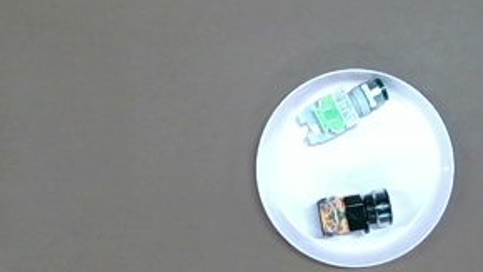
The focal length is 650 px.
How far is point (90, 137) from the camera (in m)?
0.624
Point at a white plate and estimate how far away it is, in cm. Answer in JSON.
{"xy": [397, 151], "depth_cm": 61.3}
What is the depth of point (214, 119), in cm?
62.1
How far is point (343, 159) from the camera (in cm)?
61.7
